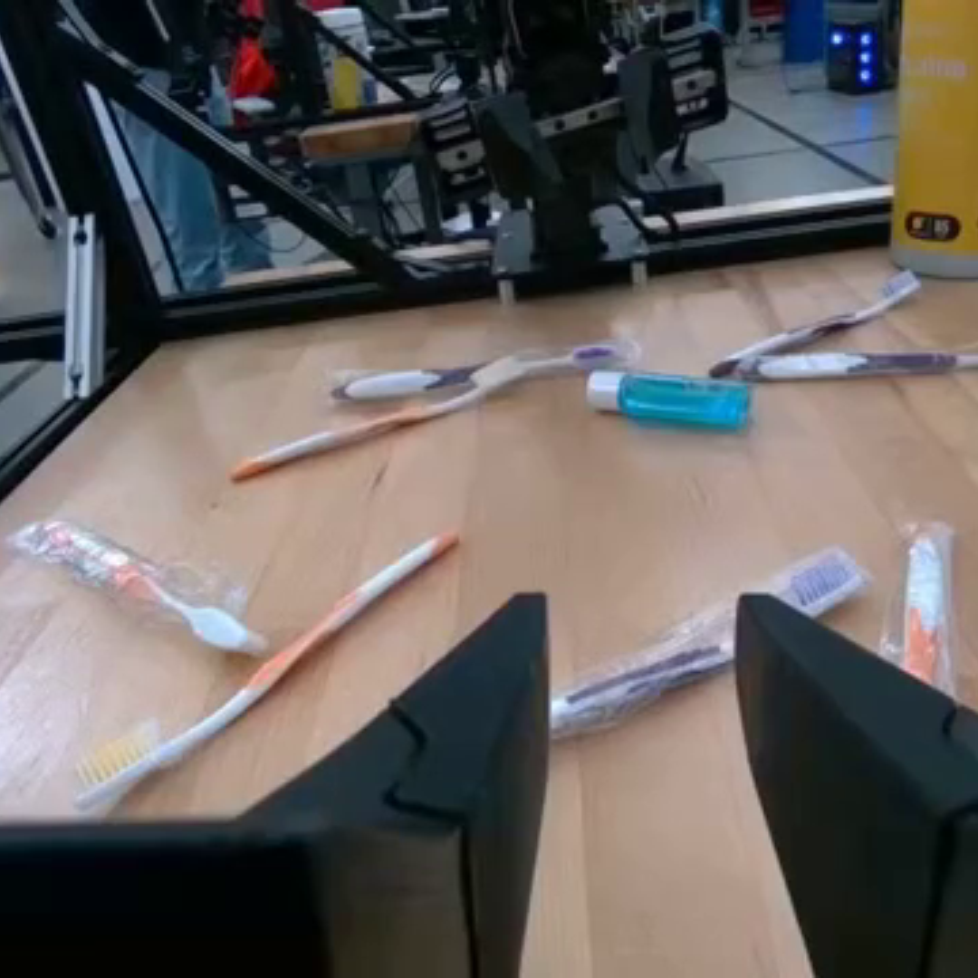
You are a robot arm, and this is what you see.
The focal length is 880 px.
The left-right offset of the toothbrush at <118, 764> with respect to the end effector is 6.7 inches left.
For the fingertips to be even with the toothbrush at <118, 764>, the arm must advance 6.2 inches.
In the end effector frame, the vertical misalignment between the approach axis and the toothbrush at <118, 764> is 5.8 inches down.
